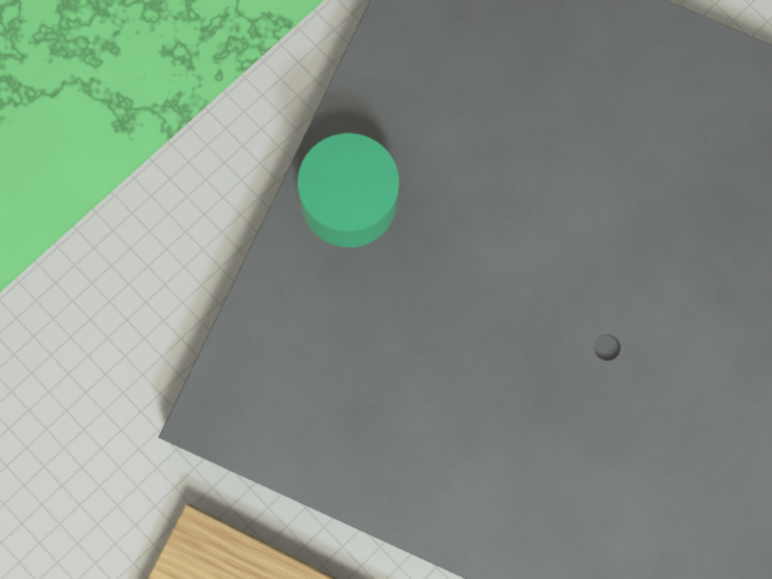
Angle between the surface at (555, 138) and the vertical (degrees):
90
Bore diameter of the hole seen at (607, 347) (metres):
0.01
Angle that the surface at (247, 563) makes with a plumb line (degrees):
90
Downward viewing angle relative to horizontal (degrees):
79
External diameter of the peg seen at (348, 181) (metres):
0.03
